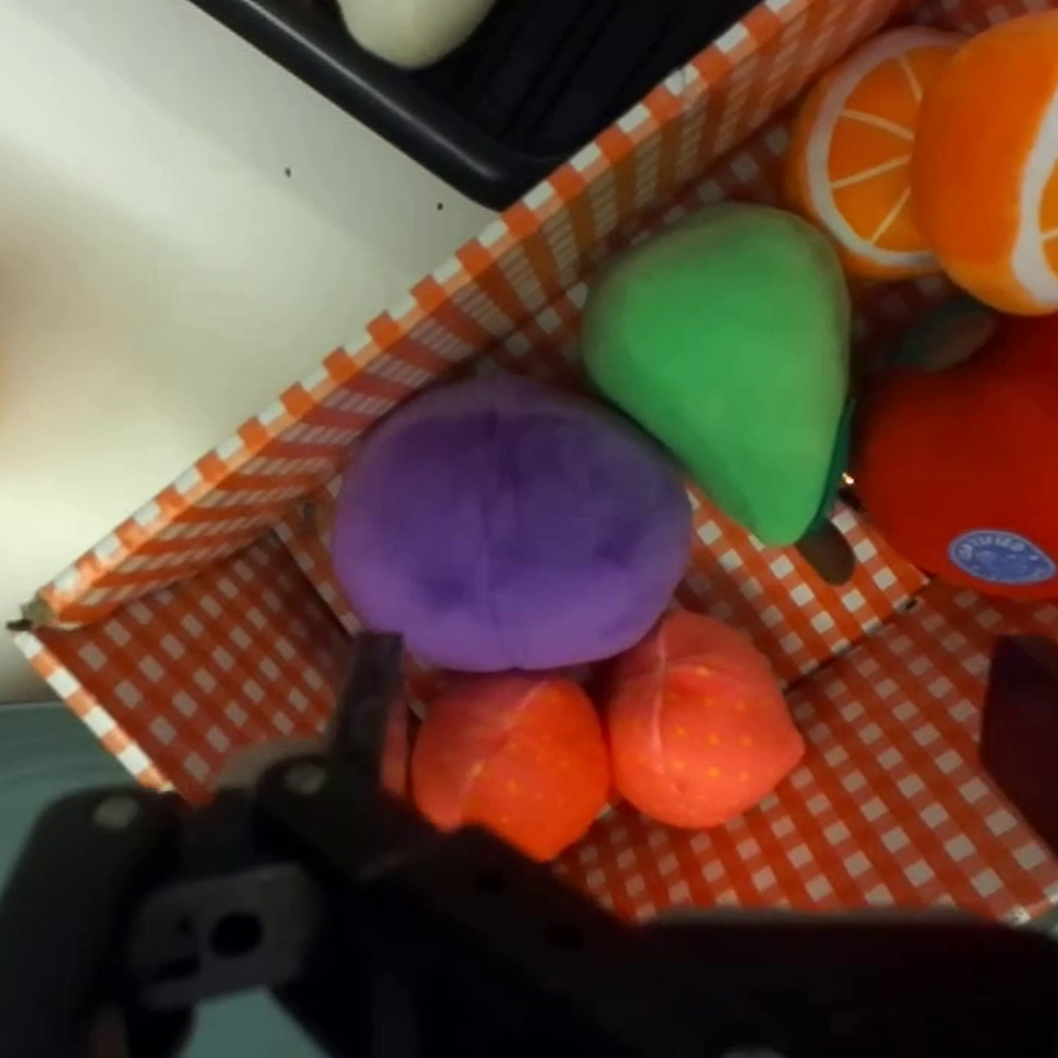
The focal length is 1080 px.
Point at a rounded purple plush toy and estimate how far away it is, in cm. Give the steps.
Position in the image: (513, 516)
Endpoints: (348, 472), (672, 591)
Span in the image = sqrt((672 - 348)^2 + (591 - 472)^2) = 345 px
True span: about 8.1 cm
Distance from the camera = focal length * true span / span in the image = 1080 * 8.1 / 345 = 25.4 cm
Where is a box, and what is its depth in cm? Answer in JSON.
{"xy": [187, 629], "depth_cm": 25.4}
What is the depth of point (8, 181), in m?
0.292
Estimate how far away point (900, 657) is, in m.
0.296
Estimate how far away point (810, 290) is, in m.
0.234
